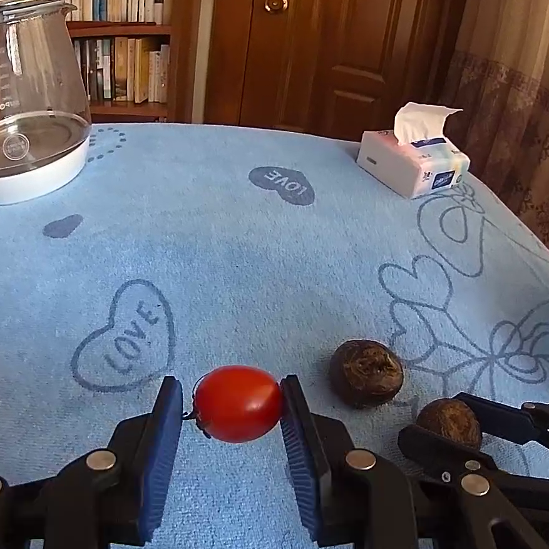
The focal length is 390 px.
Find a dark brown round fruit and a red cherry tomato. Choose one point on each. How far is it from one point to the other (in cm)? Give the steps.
Dark brown round fruit: at (364, 371), depth ≈ 19.5 cm
Red cherry tomato: at (235, 402), depth ≈ 11.0 cm
Offset across the image ≈ 7.1 cm
Depth offset = 19.5 - 11.0 = 8.5 cm
Distance = sqrt(offset across the image^2 + depth offset^2) = sqrt(7.1^2 + 8.5^2) = 11.1 cm
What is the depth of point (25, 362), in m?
0.195
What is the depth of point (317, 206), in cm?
34.9
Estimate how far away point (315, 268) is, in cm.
28.1
